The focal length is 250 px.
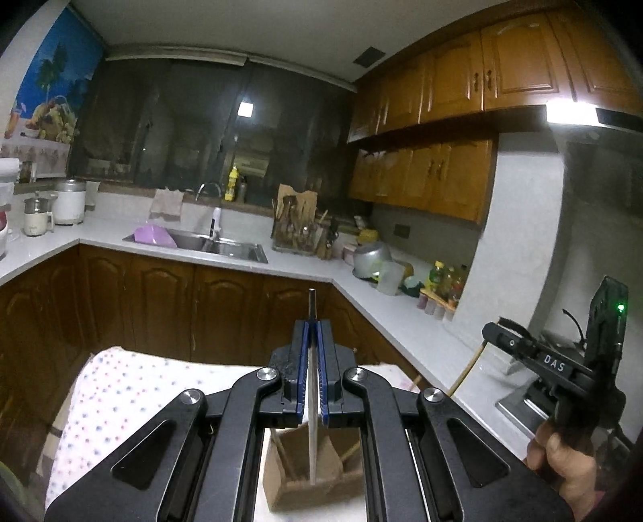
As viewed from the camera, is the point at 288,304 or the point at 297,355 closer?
the point at 297,355

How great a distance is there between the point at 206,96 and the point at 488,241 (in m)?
2.02

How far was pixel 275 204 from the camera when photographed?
1.61m

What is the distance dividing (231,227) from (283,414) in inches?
65.24

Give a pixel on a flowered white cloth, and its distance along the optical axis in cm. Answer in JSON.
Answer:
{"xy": [133, 394], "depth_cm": 33.9}

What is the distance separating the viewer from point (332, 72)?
155.8 centimetres

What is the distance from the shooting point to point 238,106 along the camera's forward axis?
155.3 cm

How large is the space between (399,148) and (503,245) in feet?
2.92

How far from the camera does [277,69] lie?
152.5 centimetres

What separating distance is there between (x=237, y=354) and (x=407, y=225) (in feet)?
4.51

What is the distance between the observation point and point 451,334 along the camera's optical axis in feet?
2.87

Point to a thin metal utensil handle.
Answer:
(312, 394)

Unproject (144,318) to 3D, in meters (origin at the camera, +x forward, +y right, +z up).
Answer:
(1.090, -0.878, -0.287)

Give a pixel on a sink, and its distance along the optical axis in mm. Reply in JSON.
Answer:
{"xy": [217, 243], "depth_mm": 1442}

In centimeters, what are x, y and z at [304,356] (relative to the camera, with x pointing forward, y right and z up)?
(8.9, -0.2, -3.5)

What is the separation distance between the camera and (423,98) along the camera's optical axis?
3.118ft

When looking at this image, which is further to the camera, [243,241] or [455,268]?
[243,241]

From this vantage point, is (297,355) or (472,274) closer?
(297,355)

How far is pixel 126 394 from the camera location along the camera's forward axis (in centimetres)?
32.9

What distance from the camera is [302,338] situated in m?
0.10

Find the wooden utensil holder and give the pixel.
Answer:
[306,488]
